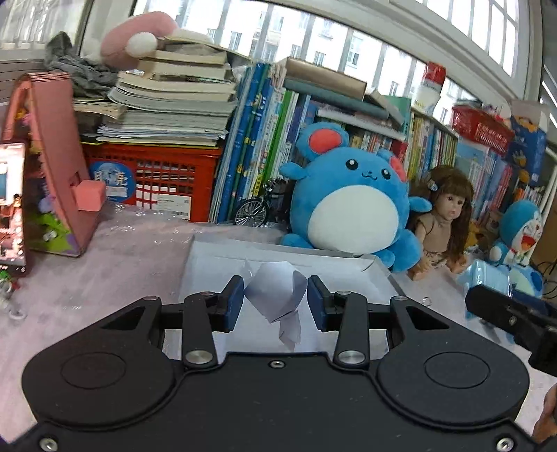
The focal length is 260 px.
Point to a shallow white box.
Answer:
[223,256]

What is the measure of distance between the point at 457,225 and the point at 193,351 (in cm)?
59.5

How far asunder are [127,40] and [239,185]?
13.10 inches

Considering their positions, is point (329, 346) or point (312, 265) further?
point (312, 265)

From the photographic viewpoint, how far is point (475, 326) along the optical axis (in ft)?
1.093

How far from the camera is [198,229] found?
417mm

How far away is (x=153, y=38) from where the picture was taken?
297mm

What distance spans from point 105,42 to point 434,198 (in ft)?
2.316

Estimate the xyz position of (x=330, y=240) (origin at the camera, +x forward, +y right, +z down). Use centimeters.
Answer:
(39.3, 8.3, 3.3)

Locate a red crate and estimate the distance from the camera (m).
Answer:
(153, 177), 0.398 m

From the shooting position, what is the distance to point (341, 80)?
0.421m

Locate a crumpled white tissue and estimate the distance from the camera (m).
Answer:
[277,299], 0.135 m

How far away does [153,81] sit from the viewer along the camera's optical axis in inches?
12.41

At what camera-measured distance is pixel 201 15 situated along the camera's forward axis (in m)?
0.534

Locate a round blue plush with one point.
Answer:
(348, 205)

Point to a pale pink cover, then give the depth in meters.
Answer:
(115, 257), 0.303 meters

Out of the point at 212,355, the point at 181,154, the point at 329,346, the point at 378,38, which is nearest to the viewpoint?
the point at 212,355

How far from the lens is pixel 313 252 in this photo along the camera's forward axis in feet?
1.281

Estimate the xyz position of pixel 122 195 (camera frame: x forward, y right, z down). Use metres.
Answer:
(0.398, -0.271, -0.041)

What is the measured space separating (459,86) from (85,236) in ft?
3.401

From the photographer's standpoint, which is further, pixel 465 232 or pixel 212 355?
pixel 465 232

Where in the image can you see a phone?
[12, 203]

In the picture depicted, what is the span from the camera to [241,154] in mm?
429
